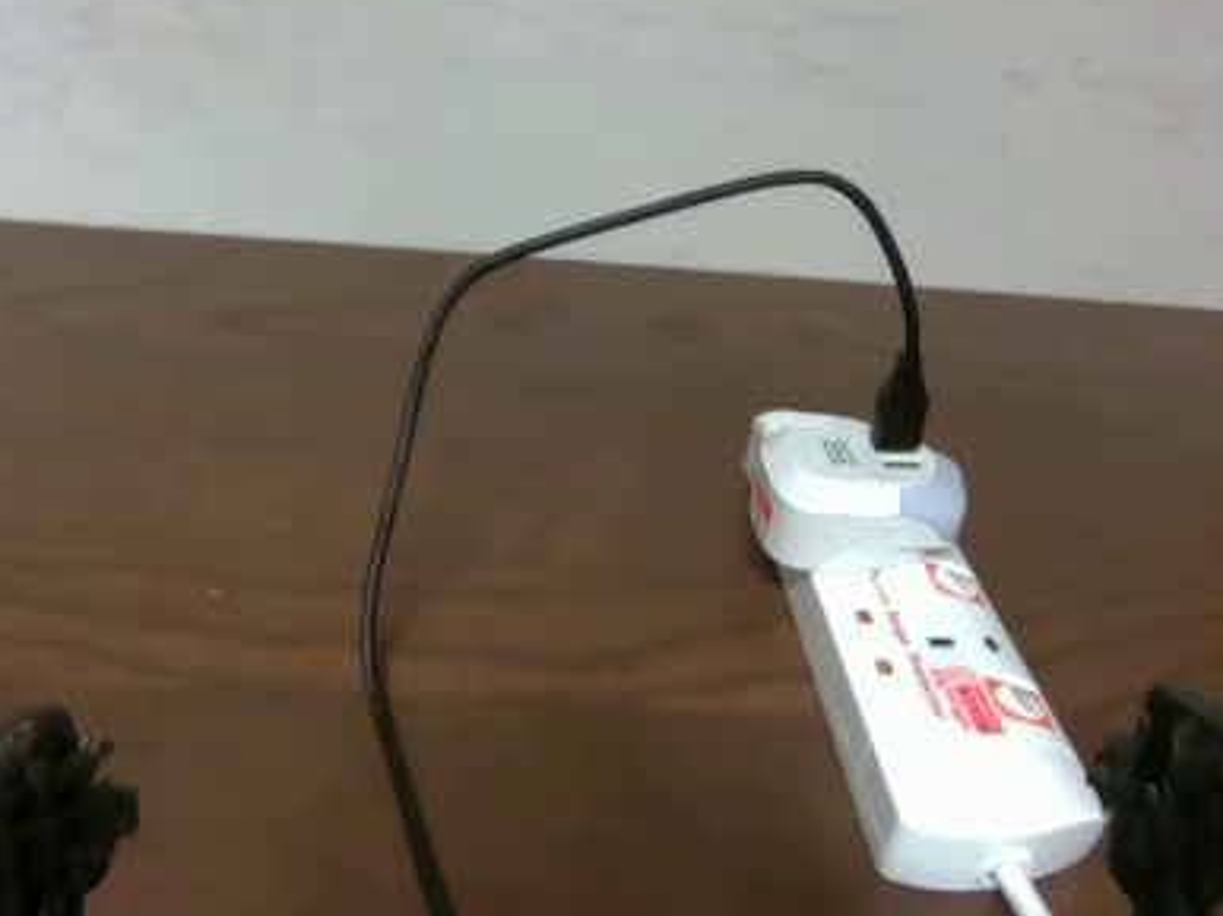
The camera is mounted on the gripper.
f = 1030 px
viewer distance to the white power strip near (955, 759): 0.28 meters
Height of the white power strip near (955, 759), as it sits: 0.03 meters
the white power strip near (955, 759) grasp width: 0.07 meters
